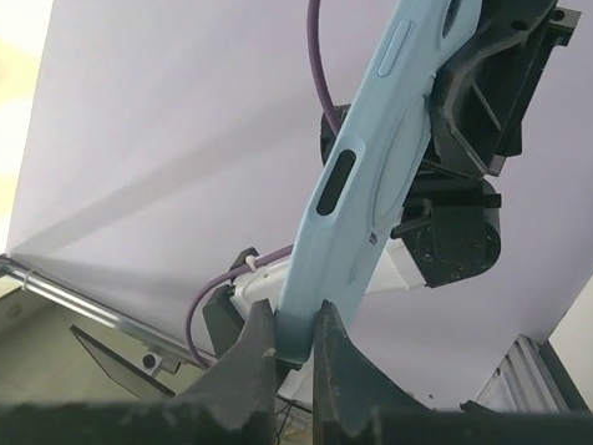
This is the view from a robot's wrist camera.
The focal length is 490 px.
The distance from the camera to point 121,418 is 3 centimeters.
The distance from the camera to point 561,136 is 71 centimeters.
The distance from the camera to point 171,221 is 85 centimeters.
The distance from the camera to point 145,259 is 89 centimeters.
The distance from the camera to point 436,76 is 18 centimeters.
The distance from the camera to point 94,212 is 88 centimeters.
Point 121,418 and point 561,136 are 80 centimeters apart.
